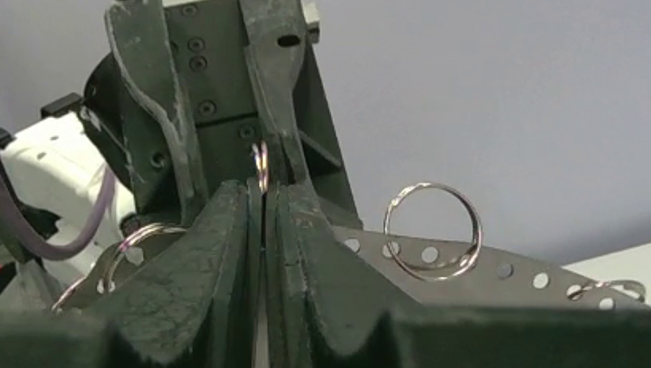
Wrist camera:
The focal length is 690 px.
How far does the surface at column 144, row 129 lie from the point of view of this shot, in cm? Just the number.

22.7

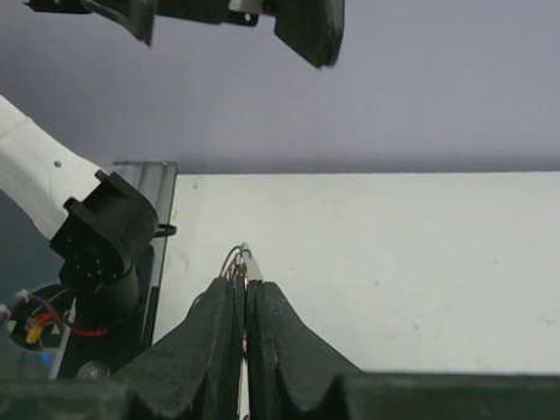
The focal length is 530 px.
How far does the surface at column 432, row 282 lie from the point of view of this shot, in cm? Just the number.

60.7

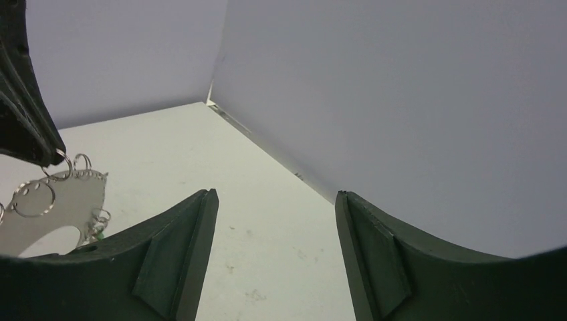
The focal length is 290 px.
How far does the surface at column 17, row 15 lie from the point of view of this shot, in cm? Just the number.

19.2

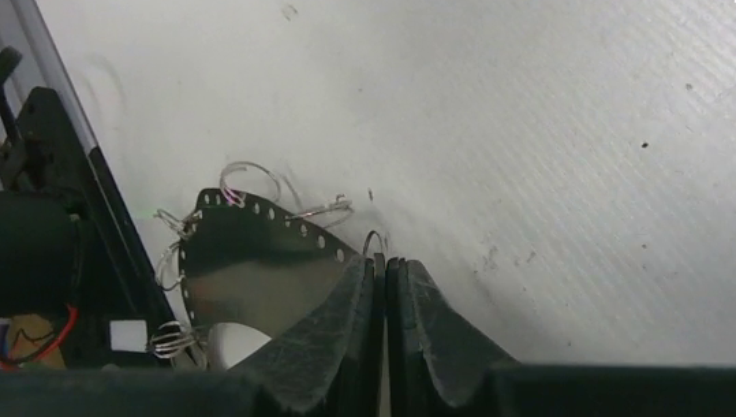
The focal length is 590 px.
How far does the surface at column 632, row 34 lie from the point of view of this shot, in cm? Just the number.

16.2

